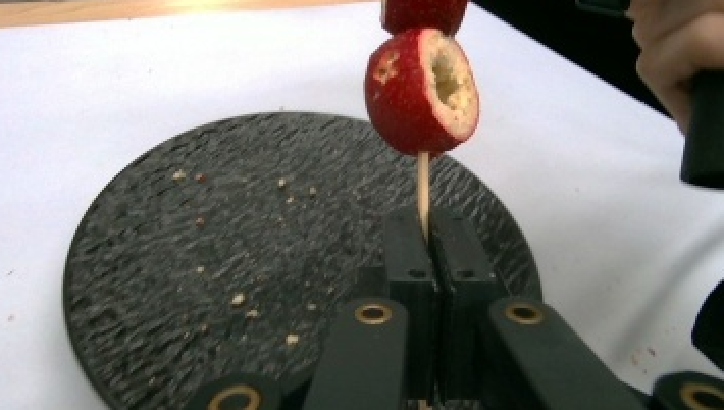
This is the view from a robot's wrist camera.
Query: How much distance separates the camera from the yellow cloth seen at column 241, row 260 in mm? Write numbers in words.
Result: can't see any yellow cloth
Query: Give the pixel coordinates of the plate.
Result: column 198, row 258
